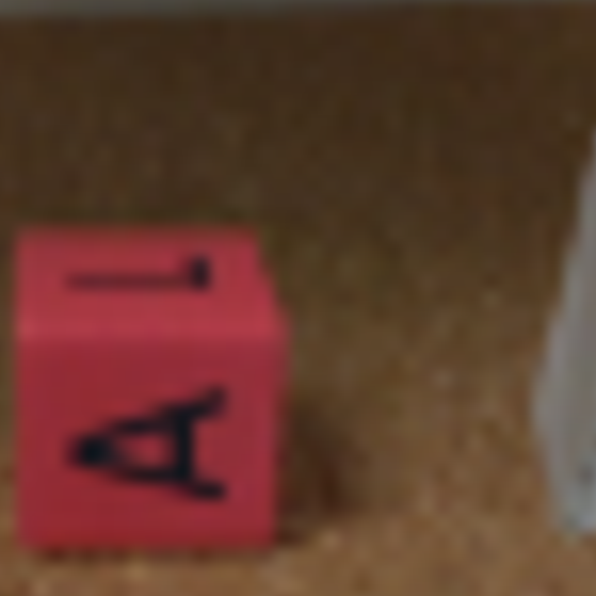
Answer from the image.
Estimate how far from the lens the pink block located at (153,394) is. 8.7 inches.
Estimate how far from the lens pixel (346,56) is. 18.5 inches.
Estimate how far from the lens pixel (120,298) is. 9.0 inches.
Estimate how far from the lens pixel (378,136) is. 16.1 inches.
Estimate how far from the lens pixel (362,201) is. 14.6 inches.
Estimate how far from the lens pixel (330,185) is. 14.9 inches.
